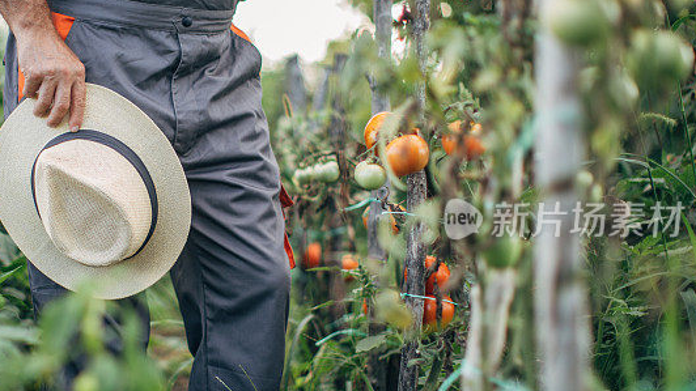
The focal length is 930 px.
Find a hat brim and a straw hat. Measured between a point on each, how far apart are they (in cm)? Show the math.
Hat brim: at (30, 225), depth: about 141.2 cm
Straw hat: at (93, 196), depth: about 128.5 cm
Offset in the image plane: about 11.9 cm
Depth offset = 141.2 - 128.5 = 12.7 cm
Straight-line distance = sqrt(offset in the image plane^2 + depth offset^2) = sqrt(11.9^2 + 12.7^2) = 17.4 cm
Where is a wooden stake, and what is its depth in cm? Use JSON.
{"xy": [378, 198], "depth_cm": 165.1}
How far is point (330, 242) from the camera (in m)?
2.110
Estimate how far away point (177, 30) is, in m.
1.378
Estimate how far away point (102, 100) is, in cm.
135.0
